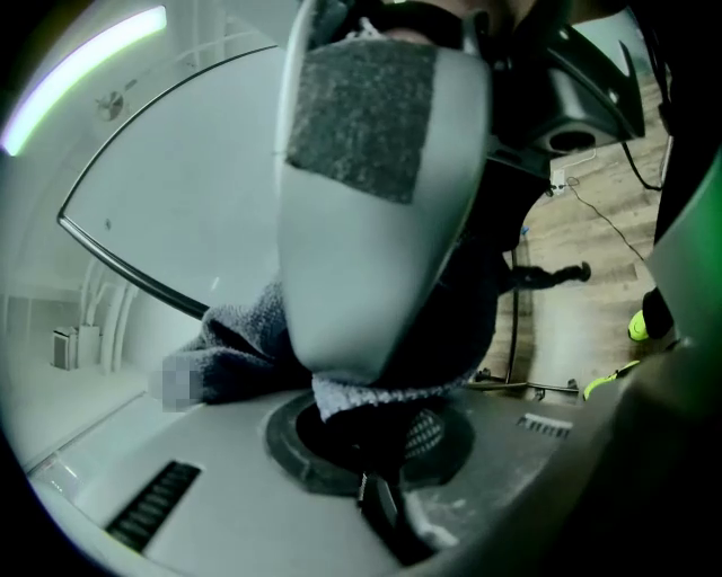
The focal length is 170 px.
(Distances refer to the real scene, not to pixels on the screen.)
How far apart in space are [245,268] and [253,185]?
12.4cm

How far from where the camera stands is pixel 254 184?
0.197 m

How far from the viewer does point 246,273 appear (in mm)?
188

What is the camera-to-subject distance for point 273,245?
0.197 metres

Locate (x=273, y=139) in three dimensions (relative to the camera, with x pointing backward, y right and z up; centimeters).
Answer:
(-20.3, -14.2, 24.1)

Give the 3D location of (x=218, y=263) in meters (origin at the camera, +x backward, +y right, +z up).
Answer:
(-0.182, -0.187, 0.032)

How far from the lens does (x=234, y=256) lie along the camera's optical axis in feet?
0.612

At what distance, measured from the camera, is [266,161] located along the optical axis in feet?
0.662

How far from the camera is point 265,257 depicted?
0.635ft

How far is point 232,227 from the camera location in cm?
18.9

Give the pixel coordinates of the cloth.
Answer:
(231, 354)

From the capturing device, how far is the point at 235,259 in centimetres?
18.6
